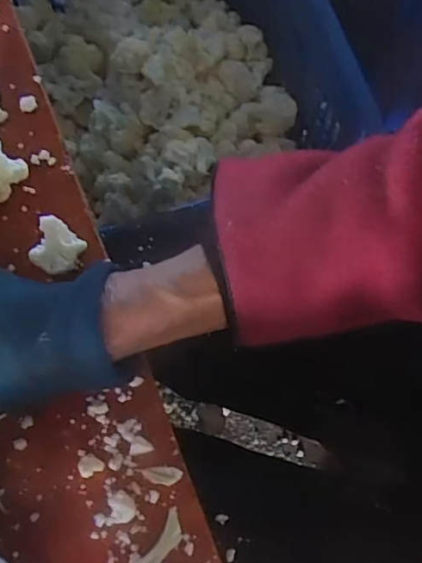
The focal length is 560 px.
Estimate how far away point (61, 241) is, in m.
0.31
